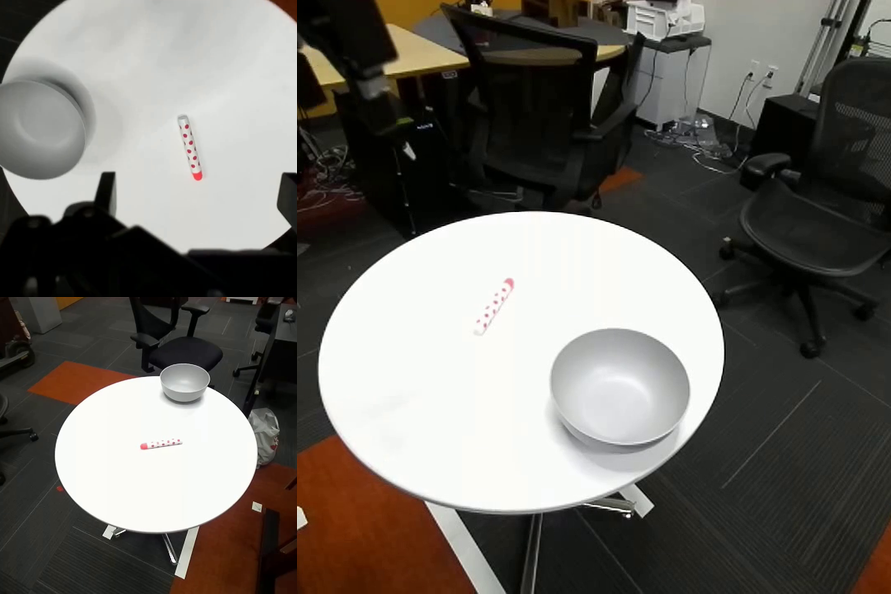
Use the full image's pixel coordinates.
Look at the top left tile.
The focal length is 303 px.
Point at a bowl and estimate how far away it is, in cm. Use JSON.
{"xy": [32, 128], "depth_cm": 53.8}
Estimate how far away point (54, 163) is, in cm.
52.4
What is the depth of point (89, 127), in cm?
53.8
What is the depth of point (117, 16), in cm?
44.2
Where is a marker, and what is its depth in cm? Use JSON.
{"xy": [189, 147], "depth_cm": 53.3}
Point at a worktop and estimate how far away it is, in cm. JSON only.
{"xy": [253, 95], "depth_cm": 49.3}
